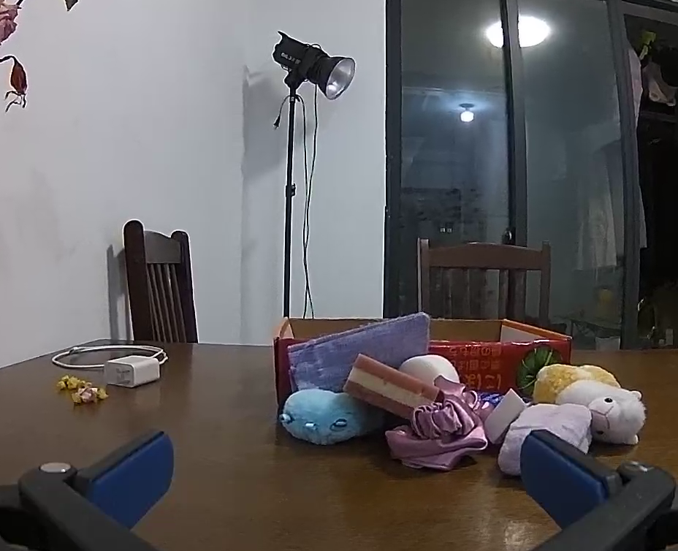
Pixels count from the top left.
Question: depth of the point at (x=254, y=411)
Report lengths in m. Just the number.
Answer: 0.536

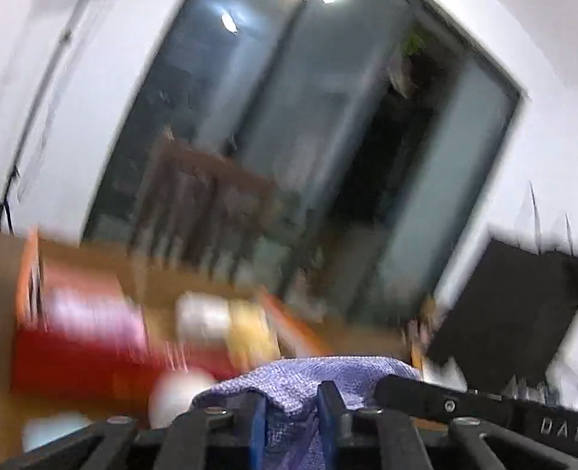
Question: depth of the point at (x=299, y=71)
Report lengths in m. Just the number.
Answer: 2.233

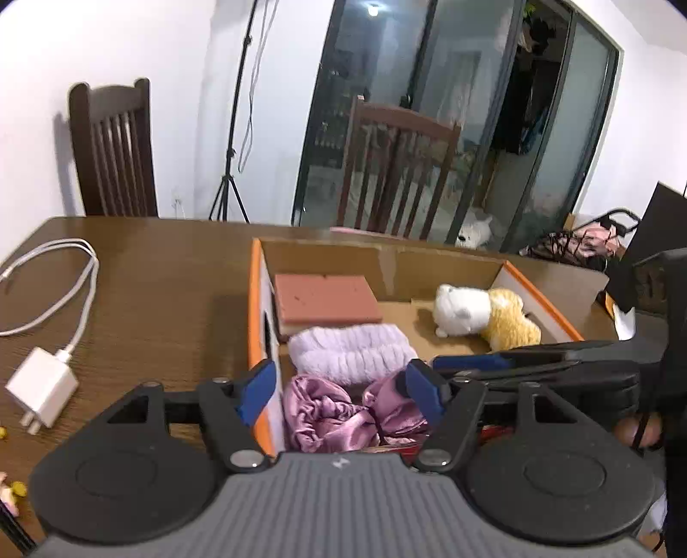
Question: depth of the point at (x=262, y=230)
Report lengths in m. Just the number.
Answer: 0.475

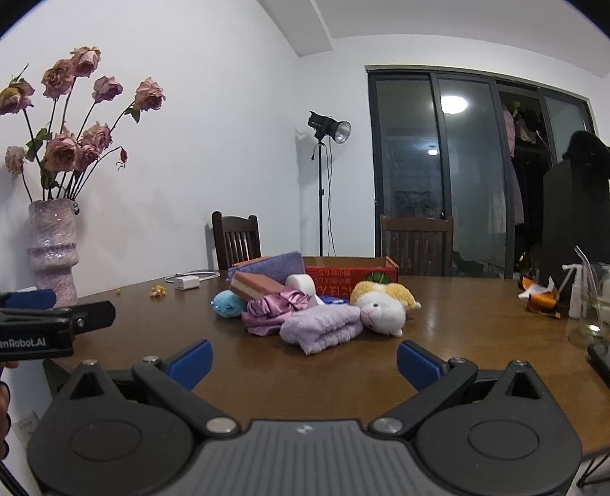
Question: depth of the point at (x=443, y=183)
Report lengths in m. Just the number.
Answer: 1.988

